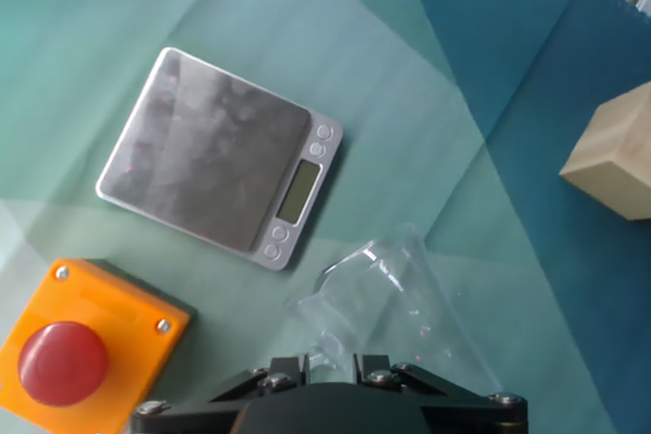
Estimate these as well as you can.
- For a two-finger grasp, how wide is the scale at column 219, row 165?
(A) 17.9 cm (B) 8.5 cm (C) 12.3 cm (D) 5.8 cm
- (C) 12.3 cm
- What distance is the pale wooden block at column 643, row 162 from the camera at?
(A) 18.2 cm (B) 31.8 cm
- (B) 31.8 cm
